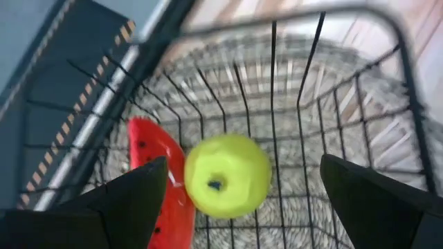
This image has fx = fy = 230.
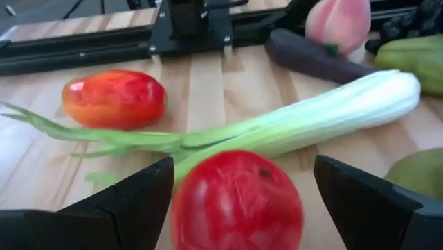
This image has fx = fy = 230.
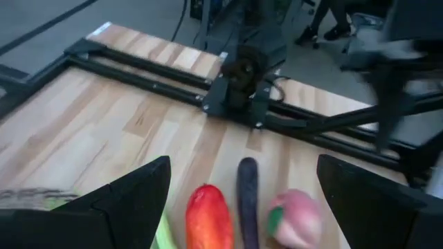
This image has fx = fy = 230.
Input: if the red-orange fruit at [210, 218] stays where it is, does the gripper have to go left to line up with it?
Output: yes
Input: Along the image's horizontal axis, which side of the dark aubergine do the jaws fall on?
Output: left
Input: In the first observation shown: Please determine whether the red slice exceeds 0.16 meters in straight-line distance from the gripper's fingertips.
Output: no
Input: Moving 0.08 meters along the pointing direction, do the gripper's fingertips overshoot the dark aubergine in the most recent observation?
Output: no
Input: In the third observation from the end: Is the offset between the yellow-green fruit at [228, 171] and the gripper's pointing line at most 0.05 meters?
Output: yes
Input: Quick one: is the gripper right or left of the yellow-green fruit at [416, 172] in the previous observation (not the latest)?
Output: left
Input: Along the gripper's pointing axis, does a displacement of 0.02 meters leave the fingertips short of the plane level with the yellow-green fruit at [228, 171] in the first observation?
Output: yes
